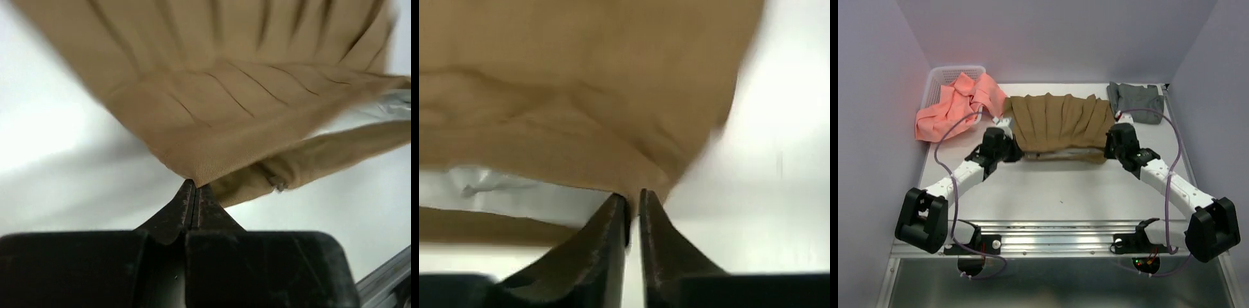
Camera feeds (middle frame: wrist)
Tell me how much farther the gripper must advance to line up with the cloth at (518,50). In the pointing direction, the distance still to close between the jaws and the cloth at (518,50) is 13.6 cm.
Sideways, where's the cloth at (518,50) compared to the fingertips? Centering the tool tip on the cloth at (518,50) calls for a sideways translation of 7.6 cm to the left.
